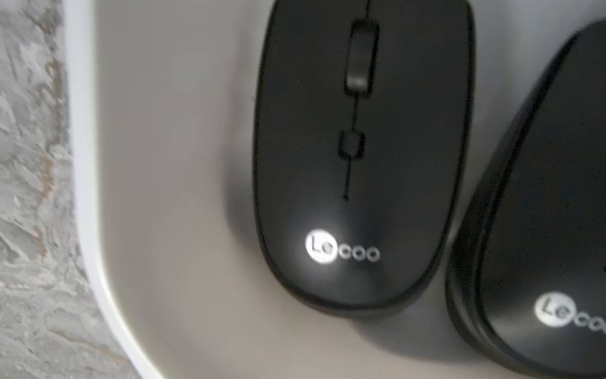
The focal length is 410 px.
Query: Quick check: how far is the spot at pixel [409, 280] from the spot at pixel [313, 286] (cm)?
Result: 2.6cm
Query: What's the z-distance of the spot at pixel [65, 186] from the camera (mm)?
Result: 170mm
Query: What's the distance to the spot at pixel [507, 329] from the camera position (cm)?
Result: 10.4cm
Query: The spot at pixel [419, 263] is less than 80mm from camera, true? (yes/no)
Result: no
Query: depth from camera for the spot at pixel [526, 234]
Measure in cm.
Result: 9.6cm
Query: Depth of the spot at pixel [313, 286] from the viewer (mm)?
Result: 110mm
